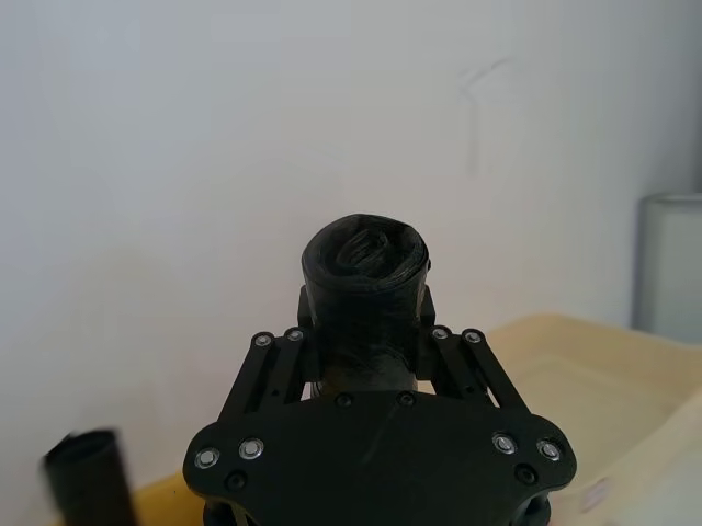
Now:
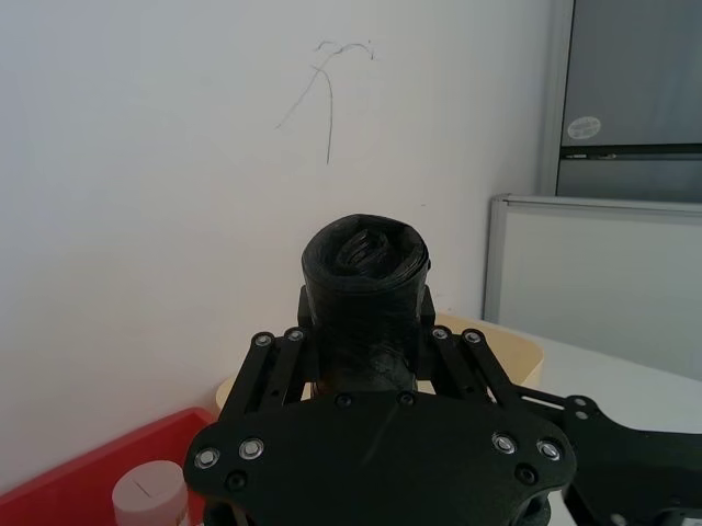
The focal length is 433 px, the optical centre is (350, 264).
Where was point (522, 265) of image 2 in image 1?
[685, 270]
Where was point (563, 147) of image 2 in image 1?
out of view
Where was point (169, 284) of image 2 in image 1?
hidden
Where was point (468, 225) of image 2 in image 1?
[616, 229]
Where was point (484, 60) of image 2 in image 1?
[629, 53]
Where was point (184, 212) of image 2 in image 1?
hidden
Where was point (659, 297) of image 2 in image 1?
out of view
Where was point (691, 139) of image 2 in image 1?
out of view
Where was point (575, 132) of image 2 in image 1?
out of view
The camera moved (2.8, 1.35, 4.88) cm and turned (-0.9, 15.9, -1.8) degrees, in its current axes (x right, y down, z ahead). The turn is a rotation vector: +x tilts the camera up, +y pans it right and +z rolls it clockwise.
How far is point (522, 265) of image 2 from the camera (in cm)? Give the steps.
Match in image 1: (685, 270)
Lens distortion: small
With the camera's turn undone = (685, 270) rotated by (0.9, -15.9, 1.8) degrees = (523, 270)
Disparity in y = 270 − 265 = 5 px, too small to triangulate
Depth ≈ 99.7 cm
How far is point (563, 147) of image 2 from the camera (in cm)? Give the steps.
Match in image 1: out of view, so can't triangulate
Depth ≈ 121.0 cm
